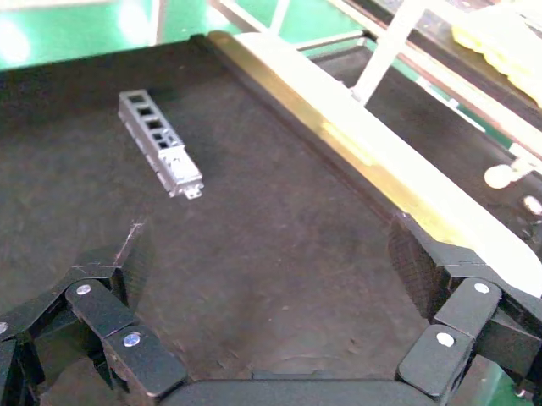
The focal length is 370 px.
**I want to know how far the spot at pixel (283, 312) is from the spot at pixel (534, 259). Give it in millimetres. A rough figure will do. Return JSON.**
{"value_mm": 376}

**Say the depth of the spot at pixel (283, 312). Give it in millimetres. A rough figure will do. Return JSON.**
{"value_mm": 329}

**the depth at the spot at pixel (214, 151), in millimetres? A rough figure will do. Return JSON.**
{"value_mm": 421}

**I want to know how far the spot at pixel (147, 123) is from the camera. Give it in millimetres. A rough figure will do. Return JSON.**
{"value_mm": 393}

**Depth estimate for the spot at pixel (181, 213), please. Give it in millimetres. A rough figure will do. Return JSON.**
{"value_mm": 355}

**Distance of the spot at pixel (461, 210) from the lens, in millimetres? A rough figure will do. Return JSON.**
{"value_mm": 503}

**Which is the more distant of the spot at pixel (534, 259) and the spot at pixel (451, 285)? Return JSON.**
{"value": "spot at pixel (534, 259)"}

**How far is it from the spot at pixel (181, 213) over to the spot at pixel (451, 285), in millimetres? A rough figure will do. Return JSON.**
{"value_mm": 280}

